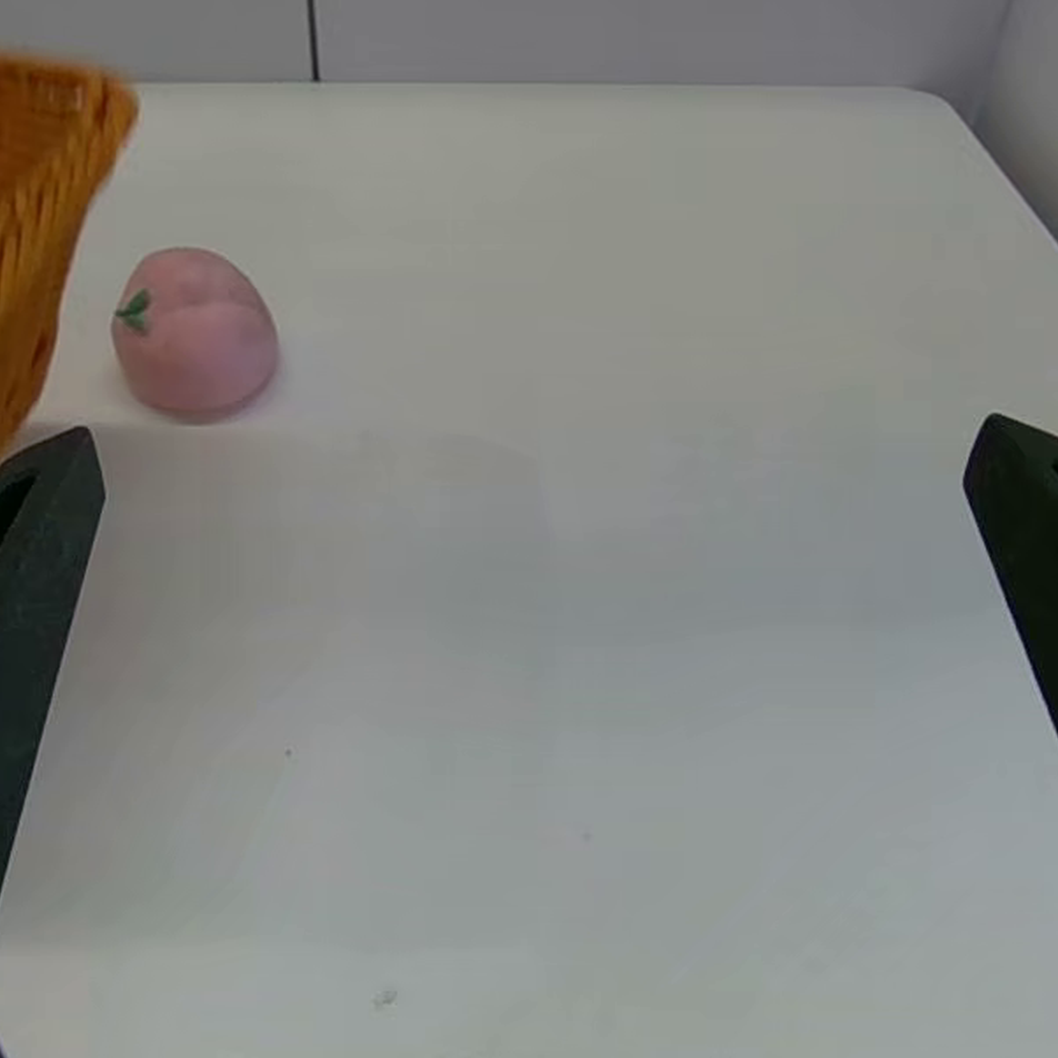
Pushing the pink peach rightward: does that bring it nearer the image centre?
Yes
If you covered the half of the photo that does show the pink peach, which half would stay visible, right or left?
Right
